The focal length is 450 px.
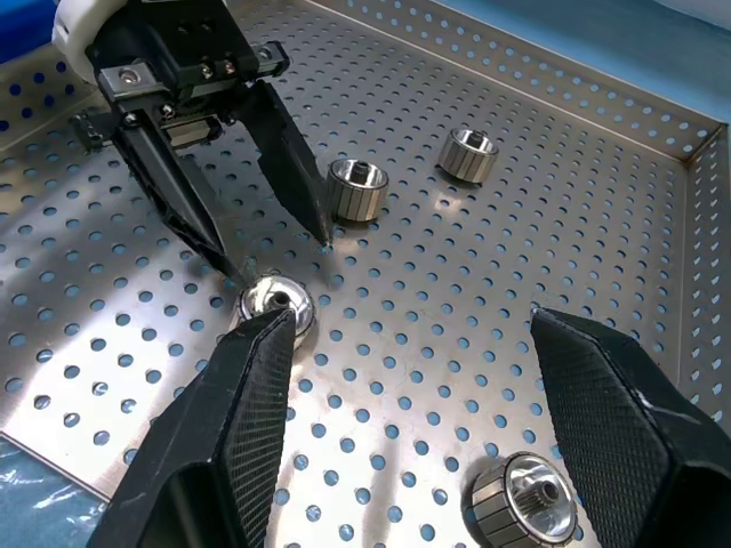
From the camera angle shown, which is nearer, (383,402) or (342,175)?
(383,402)

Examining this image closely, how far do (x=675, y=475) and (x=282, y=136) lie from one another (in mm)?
184

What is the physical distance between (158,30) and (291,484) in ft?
0.588

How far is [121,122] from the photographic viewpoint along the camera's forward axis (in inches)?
6.18

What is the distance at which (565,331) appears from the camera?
0.290 feet

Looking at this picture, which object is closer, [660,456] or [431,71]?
[660,456]

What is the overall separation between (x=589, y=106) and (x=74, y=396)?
411 millimetres

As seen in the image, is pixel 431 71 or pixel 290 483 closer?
pixel 290 483

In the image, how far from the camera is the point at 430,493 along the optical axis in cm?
18.9

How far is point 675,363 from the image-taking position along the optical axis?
25.0 centimetres

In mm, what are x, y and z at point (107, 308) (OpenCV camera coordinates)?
(-115, 17, 205)

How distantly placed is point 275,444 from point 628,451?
0.060 metres

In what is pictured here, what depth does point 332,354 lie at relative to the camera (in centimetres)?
21.7

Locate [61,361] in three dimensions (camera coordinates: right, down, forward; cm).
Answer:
(-12.5, 3.8, 18.8)

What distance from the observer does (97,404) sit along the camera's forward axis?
18.1cm

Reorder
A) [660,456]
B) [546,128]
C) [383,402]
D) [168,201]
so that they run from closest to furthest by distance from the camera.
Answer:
[660,456] → [168,201] → [383,402] → [546,128]

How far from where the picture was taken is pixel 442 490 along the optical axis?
0.625 ft

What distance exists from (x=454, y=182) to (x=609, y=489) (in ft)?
0.834

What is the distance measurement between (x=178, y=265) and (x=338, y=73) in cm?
20.6

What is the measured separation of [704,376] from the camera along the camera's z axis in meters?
0.228

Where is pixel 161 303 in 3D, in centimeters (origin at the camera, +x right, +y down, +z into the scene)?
(-9.3, 1.5, 21.3)

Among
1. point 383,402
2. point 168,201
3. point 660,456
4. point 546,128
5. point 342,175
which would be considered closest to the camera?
point 660,456

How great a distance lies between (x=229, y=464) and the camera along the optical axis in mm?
63
